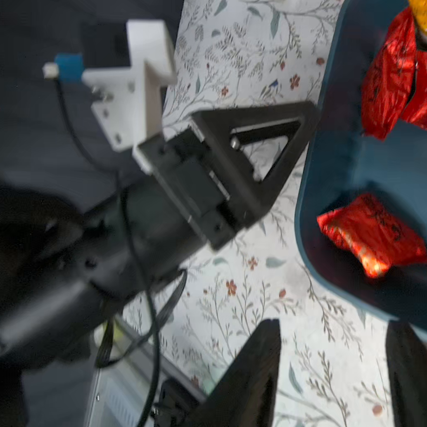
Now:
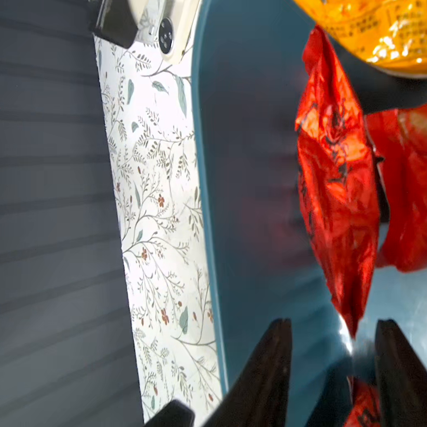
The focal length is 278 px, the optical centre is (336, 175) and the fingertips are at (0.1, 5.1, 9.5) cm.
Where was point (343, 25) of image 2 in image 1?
[422, 9]
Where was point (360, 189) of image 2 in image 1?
[405, 79]
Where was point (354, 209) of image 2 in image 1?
[399, 86]
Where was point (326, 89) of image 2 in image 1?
[403, 34]
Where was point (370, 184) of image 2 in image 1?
[410, 78]
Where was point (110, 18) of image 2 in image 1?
out of view
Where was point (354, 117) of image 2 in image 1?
[411, 49]
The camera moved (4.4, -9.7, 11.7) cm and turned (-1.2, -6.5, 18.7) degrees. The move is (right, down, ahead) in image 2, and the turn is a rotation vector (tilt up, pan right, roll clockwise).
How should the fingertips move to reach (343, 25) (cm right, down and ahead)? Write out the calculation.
Match in image 1: (422, 9)
Lens distortion: small, but non-square pixels can throw off triangulation
Estimated depth ≈ 8.2 cm
Right of the camera ≈ 0.2 cm
Down from the camera ≈ -4.1 cm
From the fingertips = (right, down, depth) - fingertips = (0.2, -4.1, 8.2) - (0.1, 5.1, 9.5) = (0.1, -9.2, -1.3) cm
Would closing now pinch that exact spot? no
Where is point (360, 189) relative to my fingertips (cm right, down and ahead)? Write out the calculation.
Match in image 1: (405, 79)
Lens distortion: small, but non-square pixels can throw off triangulation
Estimated depth ≈ 8.8 cm
Right of the camera = (x - centre x) * depth / focal length = (360 - 336) * 8.8 / 278 = 0.8 cm
Down from the camera = (y - centre y) * depth / focal length = (189 - 175) * 8.8 / 278 = 0.4 cm
From the fingertips = (right, down, depth) - fingertips = (0.8, 0.4, 8.8) - (0.1, 5.1, 9.5) = (0.7, -4.7, -0.7) cm
Would closing now pinch that exact spot? no
